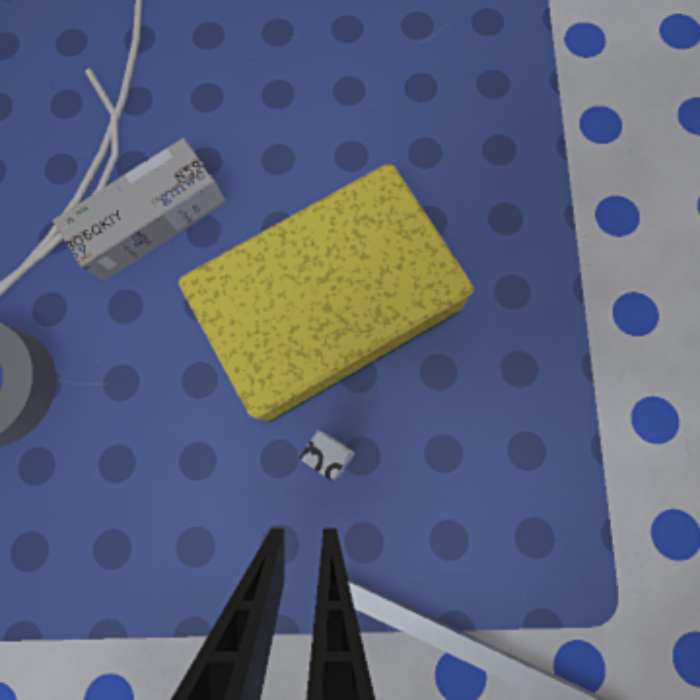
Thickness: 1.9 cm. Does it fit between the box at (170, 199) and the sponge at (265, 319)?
Yep.
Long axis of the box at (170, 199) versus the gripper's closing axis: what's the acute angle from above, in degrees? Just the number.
35
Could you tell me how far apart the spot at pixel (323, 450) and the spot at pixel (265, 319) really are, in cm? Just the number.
6.5
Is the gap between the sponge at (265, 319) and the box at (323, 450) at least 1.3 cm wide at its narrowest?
Yep.
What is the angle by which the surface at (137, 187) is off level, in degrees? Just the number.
0
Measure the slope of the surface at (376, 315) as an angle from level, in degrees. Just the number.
0
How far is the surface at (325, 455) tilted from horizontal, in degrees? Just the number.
0
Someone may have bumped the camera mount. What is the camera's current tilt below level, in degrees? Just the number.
79
